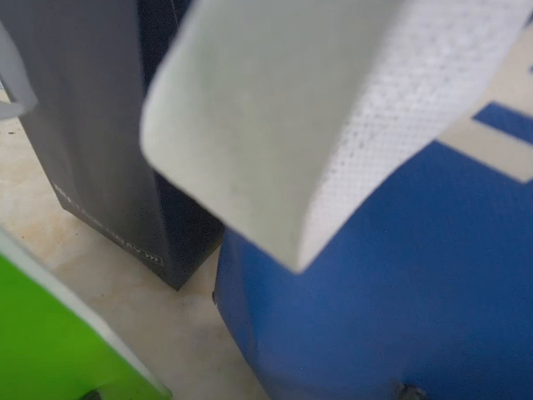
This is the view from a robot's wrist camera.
do i go right to grab the bag at (88,9)?
no
How far forward along the gripper's pointing direction does the bag at (88,9) sit relative to the gripper's fingertips in cm? Just the number.
6.0
